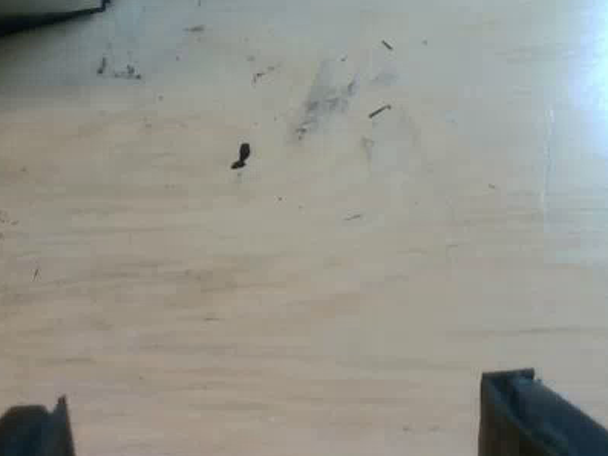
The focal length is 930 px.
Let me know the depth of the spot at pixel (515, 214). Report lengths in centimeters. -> ~32.4 centimeters
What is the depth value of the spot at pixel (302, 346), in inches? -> ~11.8 inches
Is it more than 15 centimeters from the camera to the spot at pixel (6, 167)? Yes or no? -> yes
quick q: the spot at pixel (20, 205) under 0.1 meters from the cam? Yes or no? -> no
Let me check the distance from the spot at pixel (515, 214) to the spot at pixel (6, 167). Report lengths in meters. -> ~0.192 meters
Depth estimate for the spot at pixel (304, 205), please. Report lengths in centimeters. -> ~33.5 centimeters
